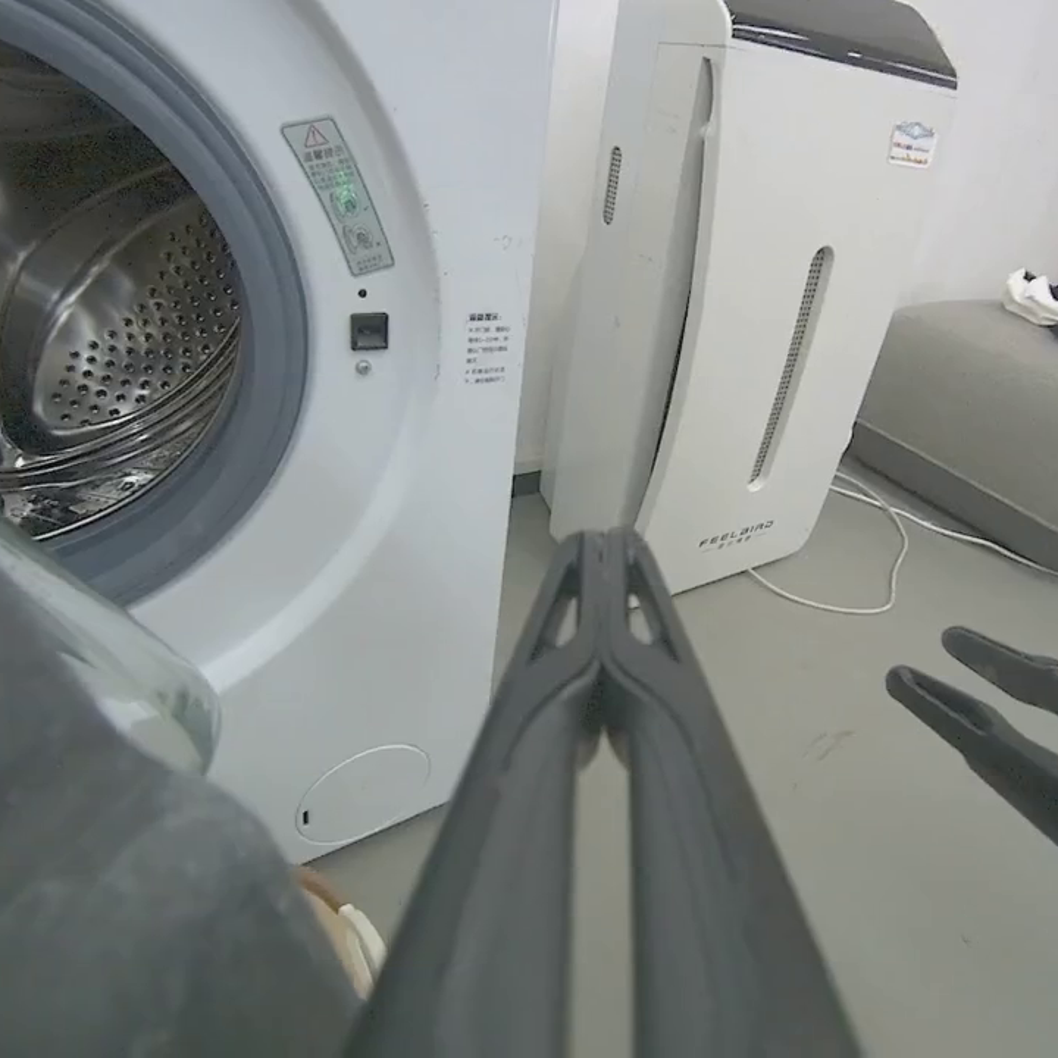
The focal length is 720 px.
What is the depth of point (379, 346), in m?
0.429
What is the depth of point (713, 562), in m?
1.034
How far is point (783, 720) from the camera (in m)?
0.871
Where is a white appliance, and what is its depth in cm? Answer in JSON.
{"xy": [778, 105], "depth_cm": 67.9}
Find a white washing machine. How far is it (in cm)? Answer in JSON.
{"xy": [144, 218], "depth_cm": 63.0}
